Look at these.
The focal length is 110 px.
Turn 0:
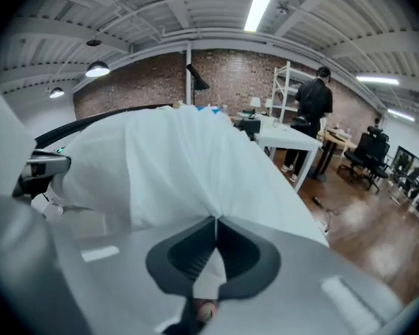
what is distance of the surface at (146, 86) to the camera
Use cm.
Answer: Approx. 244 cm
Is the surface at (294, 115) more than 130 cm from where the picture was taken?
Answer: Yes
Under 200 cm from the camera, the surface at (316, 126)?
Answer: Yes
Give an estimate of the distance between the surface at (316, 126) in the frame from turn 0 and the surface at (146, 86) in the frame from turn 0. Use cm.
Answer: Approx. 383 cm
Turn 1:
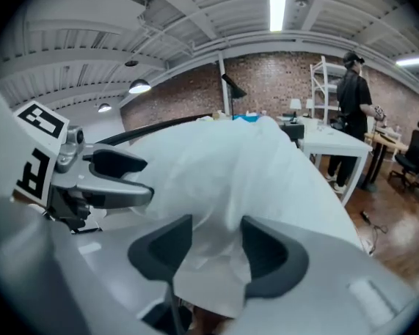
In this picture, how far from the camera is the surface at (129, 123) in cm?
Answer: Approx. 477 cm
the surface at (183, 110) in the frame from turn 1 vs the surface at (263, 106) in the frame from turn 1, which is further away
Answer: The surface at (183, 110) in the frame from turn 1
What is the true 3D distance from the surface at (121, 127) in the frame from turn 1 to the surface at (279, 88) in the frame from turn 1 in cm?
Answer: Approx. 701 cm
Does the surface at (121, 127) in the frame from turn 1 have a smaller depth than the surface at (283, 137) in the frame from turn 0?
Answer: No
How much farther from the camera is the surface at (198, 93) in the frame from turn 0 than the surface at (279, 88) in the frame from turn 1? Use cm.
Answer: 54 cm
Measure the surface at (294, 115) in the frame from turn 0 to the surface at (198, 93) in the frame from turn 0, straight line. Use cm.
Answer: Approx. 270 cm
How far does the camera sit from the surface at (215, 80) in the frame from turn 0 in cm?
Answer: Approx. 227 cm
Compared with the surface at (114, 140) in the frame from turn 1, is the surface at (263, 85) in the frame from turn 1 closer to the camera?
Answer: No
